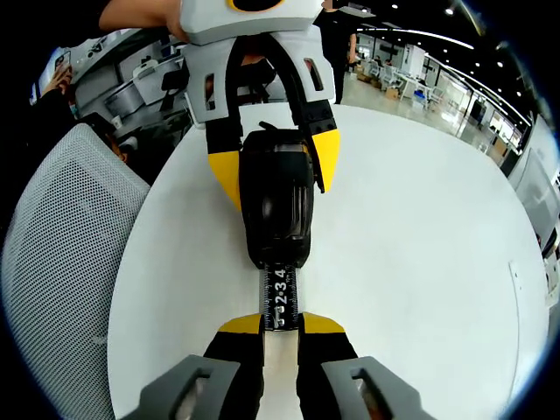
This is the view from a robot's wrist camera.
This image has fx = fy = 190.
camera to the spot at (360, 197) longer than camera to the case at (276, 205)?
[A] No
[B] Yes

B

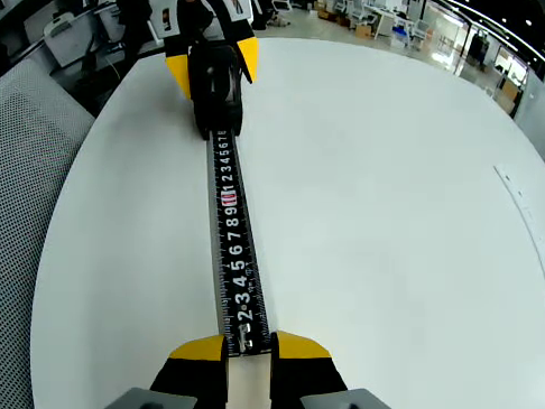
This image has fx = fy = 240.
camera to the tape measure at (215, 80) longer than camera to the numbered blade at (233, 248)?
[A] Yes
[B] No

A

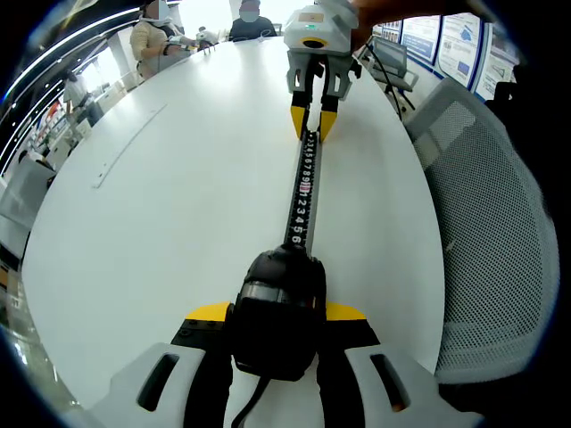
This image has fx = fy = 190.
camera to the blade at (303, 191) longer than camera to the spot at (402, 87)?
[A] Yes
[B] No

B

